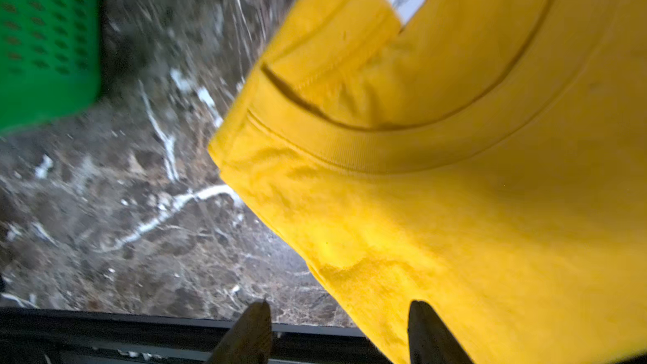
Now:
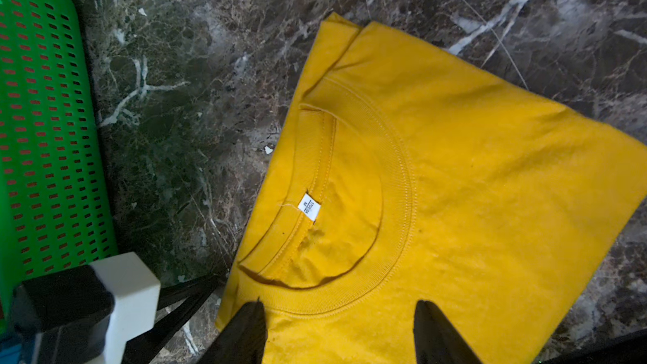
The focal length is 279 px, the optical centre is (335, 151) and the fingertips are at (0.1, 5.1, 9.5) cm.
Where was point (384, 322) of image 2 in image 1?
[454, 215]
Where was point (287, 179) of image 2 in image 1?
out of view
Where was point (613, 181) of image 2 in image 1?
out of view
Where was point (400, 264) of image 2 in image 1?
[527, 133]
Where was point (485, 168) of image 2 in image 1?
out of view
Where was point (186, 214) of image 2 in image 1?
out of view
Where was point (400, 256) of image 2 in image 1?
[532, 120]
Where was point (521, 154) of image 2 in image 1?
out of view
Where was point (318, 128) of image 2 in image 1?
out of view
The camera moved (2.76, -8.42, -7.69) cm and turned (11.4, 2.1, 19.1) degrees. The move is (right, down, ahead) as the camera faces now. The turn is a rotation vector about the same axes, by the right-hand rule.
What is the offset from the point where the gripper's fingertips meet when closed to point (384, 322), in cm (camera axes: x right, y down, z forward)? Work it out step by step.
In image 1: (454, 215)
Lens distortion: small, but non-square pixels can throw off triangulation
Estimated depth ≈ 20.7 cm
Right of the camera ≈ 3.7 cm
Down from the camera ≈ 11.8 cm
From the fingertips = (right, down, depth) - fingertips = (3.7, 11.8, 20.7) - (0.1, 5.1, 9.5) = (3.6, 6.7, 11.2) cm
Between the fingers? no
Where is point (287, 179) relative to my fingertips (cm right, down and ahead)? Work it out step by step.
In image 1: out of view, so can't triangulate
Estimated depth ≈ 21.4 cm
Right of the camera ≈ -3.6 cm
Down from the camera ≈ 2.0 cm
From the fingertips = (right, down, depth) - fingertips = (-3.6, 2.0, 21.4) - (0.1, 5.1, 9.5) = (-3.7, -3.1, 11.9) cm
Between the fingers? no
